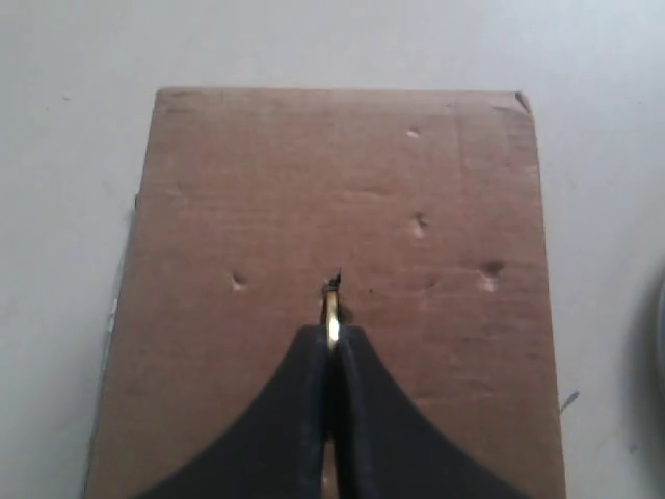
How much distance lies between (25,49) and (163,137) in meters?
0.215

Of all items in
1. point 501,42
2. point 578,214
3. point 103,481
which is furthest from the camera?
point 501,42

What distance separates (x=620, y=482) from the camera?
23.3 centimetres

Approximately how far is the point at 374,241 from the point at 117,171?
0.634 ft

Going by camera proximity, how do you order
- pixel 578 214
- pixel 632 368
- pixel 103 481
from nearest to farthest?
1. pixel 103 481
2. pixel 632 368
3. pixel 578 214

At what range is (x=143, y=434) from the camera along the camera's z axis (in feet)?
0.497

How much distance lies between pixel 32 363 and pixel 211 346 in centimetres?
16.2

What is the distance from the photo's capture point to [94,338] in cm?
26.7

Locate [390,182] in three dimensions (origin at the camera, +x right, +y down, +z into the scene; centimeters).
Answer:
(2.0, -1.5, 17.0)

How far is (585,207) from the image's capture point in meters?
0.271

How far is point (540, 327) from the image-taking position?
15.2cm

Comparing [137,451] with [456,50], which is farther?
[456,50]

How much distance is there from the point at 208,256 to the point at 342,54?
188 mm

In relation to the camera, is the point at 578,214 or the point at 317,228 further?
the point at 578,214

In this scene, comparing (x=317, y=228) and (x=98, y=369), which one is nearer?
(x=317, y=228)

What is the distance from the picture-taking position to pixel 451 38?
0.307m

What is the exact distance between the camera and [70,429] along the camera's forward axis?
25.4 cm

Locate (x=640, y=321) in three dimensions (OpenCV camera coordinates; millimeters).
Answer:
(151, 47, 252)

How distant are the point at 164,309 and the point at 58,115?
0.207 metres

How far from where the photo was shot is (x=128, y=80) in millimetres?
314

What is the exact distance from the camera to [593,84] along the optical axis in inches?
11.48

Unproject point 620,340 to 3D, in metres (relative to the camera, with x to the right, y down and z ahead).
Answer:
(0.141, 0.055, 0.250)

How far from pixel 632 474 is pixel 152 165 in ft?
0.804
